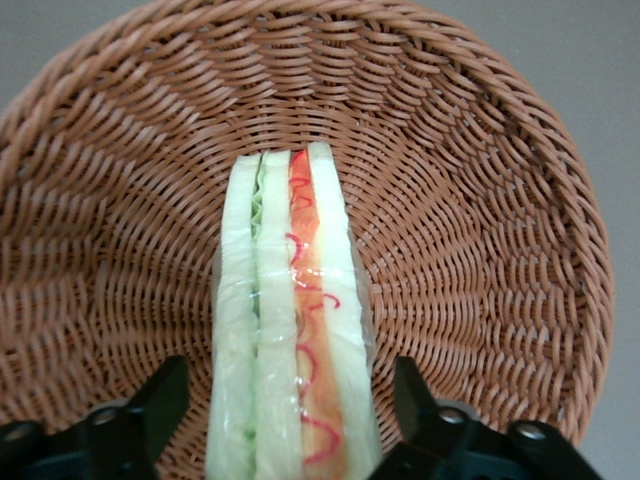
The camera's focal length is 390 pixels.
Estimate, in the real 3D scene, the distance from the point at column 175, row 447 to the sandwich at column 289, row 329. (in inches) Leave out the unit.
5.3
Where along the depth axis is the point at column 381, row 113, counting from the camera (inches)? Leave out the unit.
8.0
